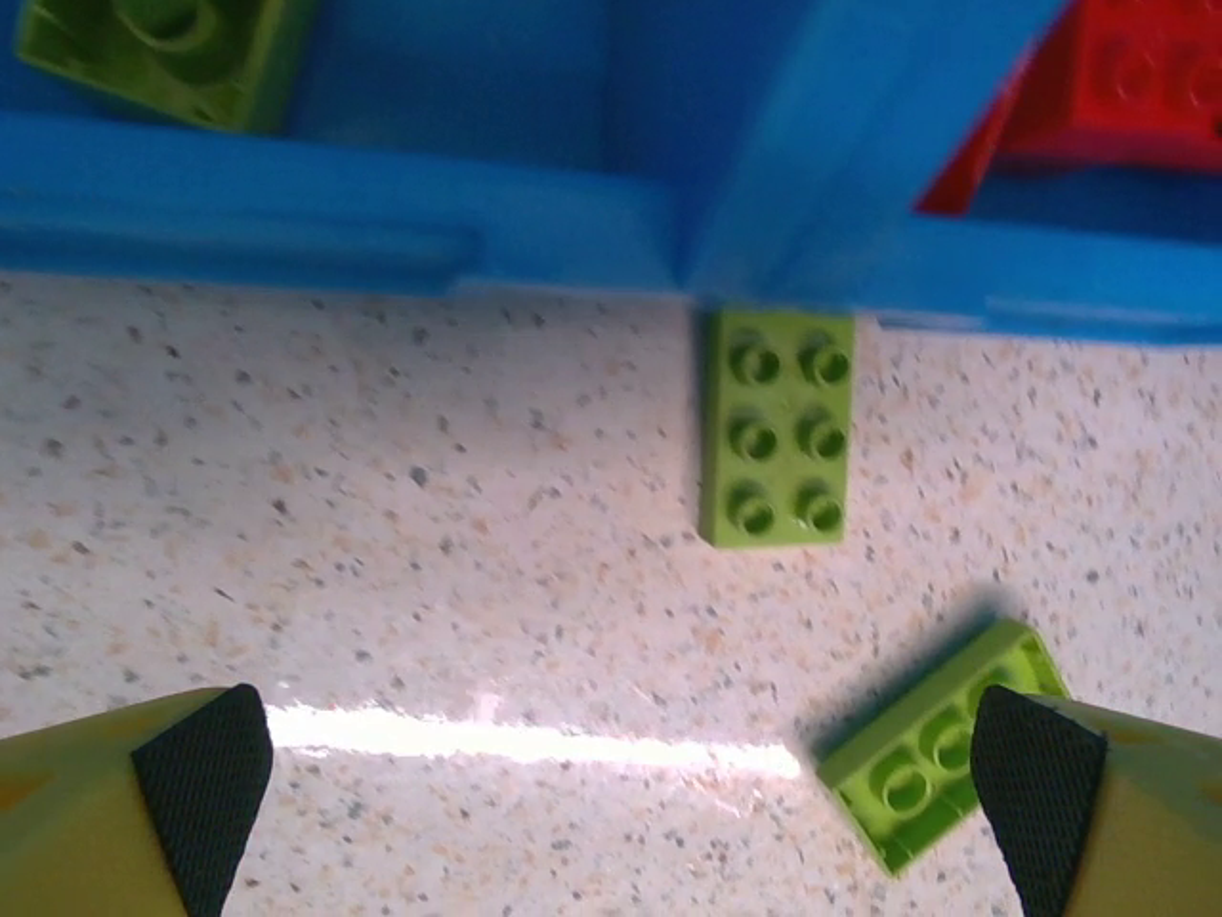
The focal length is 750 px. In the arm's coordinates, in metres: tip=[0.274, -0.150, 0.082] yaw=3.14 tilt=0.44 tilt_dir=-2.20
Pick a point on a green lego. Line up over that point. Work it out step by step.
Green lego: pixel (163, 48)
Where the gripper would land: (534, 577)
Gap right in the picture ≈ -0.059 m
Gap up in the picture ≈ 0.094 m
Picture right, in the arm's axes = (cos(yaw), sin(yaw)) = (cos(3.14), sin(3.14)) = (-1.000, 0.002)
Picture up, in the arm's axes = (-sin(yaw), cos(yaw)) = (-0.002, -1.000)
Move = gap right * picture right + gap up * picture up = -0.059 * (-1.000, 0.002) + 0.094 * (-0.002, -1.000) = (0.059, -0.094) m
New position = tip + move = (0.274, -0.150) + (0.059, -0.094) = (0.333, -0.244) m
Length of the move = sqrt(0.059^2 + (-0.094)^2) = 0.111 m
Lined up already (within 0.02 m)? 0.111 >= 0.02, so no
